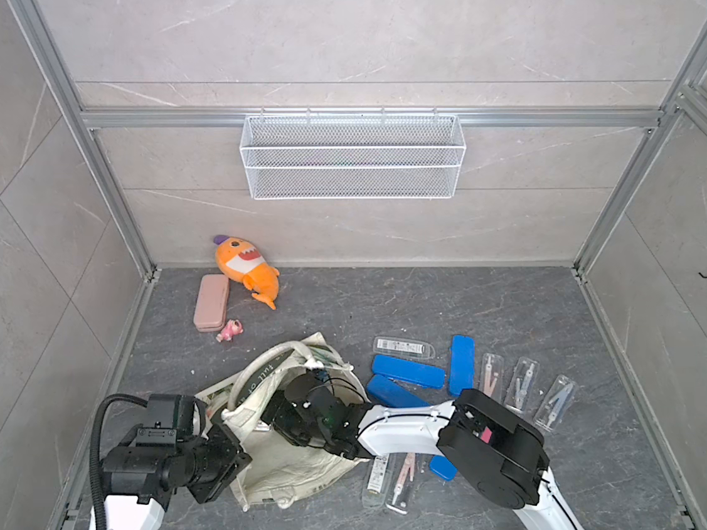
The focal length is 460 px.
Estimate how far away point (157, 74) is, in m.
0.885
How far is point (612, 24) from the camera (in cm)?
82.1
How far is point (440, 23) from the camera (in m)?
0.810
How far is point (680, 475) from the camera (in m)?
0.931
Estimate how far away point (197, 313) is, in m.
1.100
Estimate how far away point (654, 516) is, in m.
0.834
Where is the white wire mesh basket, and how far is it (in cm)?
(347, 162), 90.1 cm
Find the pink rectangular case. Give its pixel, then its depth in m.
(211, 302), 1.126 m
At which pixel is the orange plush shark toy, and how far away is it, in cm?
(239, 261), 112.8 cm
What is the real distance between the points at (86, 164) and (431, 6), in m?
0.767
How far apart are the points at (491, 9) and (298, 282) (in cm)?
71.4
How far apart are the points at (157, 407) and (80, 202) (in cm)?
60.3
